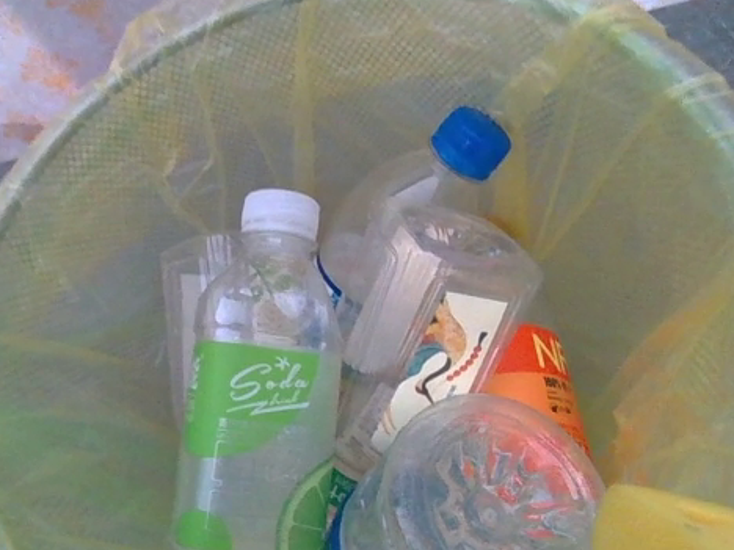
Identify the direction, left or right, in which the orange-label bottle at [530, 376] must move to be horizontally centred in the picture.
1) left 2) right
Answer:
1
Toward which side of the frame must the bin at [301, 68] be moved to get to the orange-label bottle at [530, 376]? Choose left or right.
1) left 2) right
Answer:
2
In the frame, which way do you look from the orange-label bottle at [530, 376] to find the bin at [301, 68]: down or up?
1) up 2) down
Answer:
1
